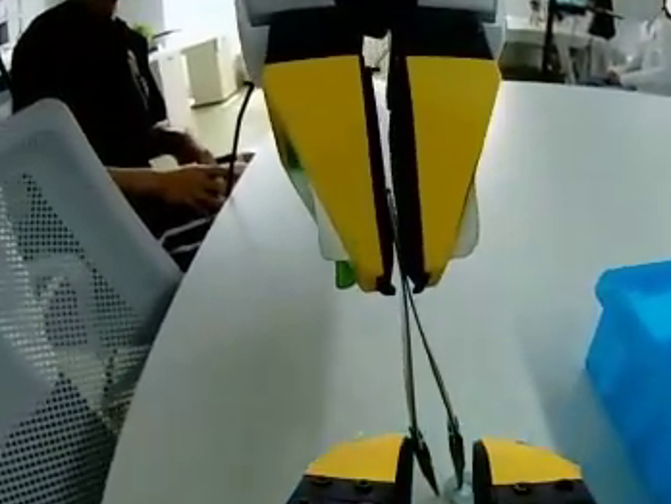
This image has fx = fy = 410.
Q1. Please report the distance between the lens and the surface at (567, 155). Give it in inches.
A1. 14.2 inches.

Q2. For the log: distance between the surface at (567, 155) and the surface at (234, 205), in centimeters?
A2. 32.8 centimeters.

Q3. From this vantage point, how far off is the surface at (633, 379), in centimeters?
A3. 11.8 centimeters.

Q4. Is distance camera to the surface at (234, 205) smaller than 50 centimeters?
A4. Yes.

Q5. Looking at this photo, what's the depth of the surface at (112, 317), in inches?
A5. 9.1 inches.

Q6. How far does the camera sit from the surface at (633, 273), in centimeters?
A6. 13.7 centimeters.

